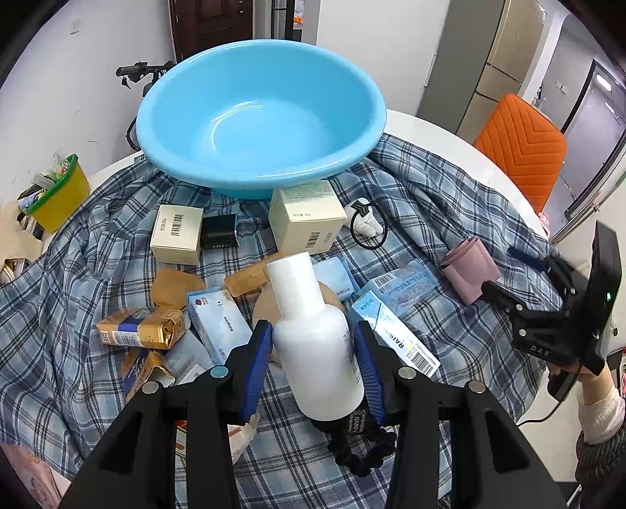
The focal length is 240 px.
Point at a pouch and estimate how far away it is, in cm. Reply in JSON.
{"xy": [472, 270], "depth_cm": 23.1}
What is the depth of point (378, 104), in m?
0.240
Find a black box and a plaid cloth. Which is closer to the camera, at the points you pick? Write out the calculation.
Black box: pixel (219, 231), depth ~ 24.2 cm
Plaid cloth: pixel (430, 196), depth ~ 29.0 cm
Compare the depths: 24.2 < 29.0
Closer to the camera: black box
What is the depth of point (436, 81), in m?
1.241
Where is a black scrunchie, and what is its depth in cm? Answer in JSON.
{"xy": [360, 443], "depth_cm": 17.1}
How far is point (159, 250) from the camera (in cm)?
20.7
